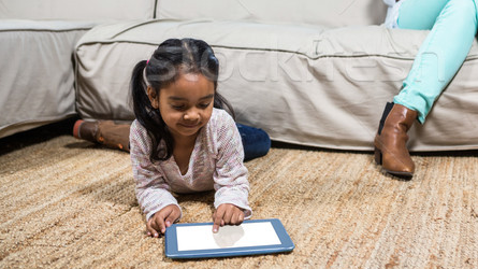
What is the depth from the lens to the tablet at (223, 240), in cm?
80.2
